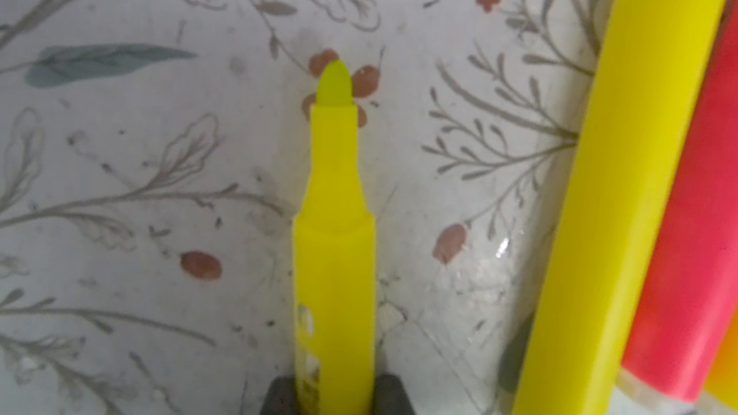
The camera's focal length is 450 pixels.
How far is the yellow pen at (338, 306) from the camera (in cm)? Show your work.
Physical size ~ 1.4 cm
Opposite edges: (294, 307), (375, 306)
Apparent size = sqrt((375 - 294)**2 + (307 - 306)**2) = 81 px
Depth = focal length * physical size / apparent size = 450 * 1.4 / 81 = 7.8 cm
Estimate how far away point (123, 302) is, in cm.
9.1
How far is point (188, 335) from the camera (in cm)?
9.3
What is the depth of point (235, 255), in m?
0.09
